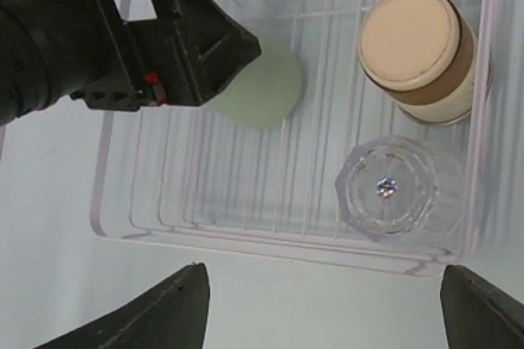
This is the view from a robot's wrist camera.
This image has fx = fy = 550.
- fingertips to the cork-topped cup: 23 cm
